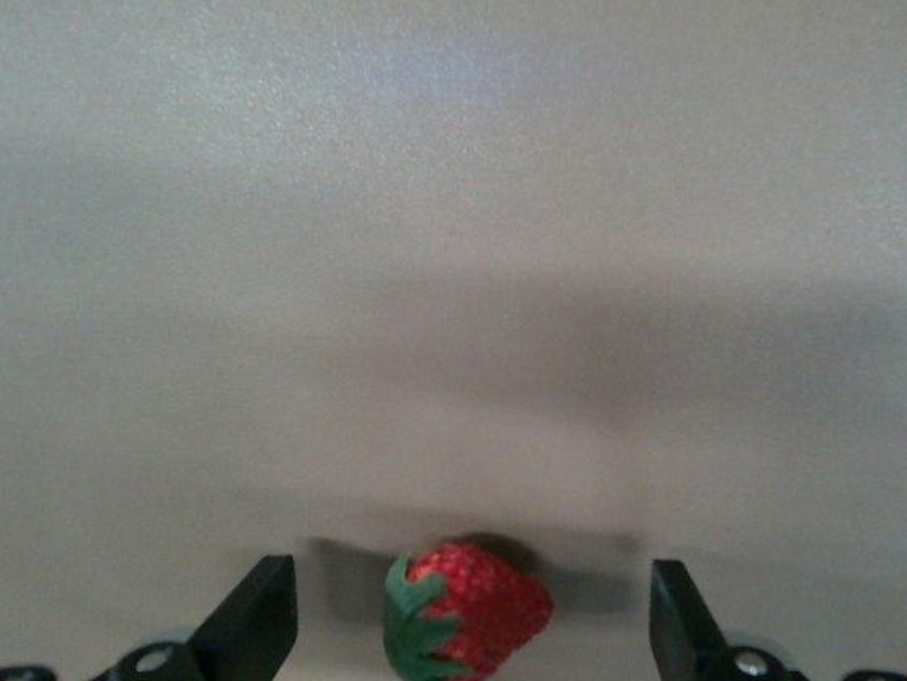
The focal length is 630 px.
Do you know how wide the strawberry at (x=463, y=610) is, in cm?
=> 3.2 cm.
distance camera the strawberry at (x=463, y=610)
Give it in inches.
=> 5.2 in.
